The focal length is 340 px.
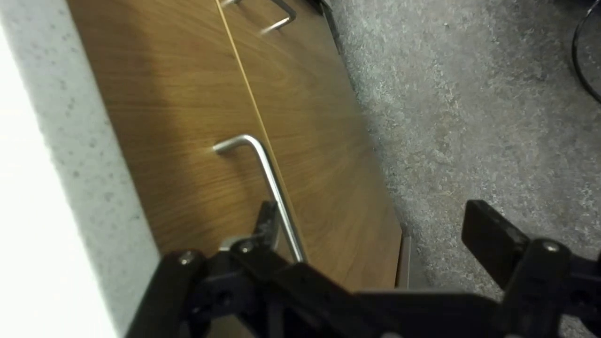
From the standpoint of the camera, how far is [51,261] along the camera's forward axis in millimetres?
112

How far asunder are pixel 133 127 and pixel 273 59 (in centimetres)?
23.1

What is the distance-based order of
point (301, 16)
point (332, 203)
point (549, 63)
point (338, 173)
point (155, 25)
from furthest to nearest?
point (549, 63)
point (301, 16)
point (338, 173)
point (332, 203)
point (155, 25)

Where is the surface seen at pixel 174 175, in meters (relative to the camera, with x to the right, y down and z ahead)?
(-0.064, 0.003, 0.175)

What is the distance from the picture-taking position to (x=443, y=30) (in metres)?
0.817

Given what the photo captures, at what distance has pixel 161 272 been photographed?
0.332 ft

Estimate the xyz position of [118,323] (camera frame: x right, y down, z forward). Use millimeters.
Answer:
(-60, 50, 113)

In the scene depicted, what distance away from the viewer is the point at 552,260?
4.17 inches

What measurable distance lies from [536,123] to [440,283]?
45.0 centimetres

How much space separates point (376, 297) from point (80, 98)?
0.394 feet

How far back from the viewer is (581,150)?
0.762 metres

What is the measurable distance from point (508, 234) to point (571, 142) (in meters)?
0.832

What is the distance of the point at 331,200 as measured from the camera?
0.395 metres

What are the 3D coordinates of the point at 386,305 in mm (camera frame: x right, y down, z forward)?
(22, 36, 90)

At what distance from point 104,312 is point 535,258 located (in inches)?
5.37

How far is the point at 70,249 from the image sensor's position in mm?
109

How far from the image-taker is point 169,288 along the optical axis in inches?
3.74

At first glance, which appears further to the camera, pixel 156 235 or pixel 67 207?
pixel 156 235

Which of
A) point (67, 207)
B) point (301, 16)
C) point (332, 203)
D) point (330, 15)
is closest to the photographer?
point (67, 207)

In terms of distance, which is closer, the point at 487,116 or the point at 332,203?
the point at 332,203

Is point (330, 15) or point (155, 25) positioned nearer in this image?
point (155, 25)

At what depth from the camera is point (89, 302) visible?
0.111m

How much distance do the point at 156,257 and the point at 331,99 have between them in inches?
18.20
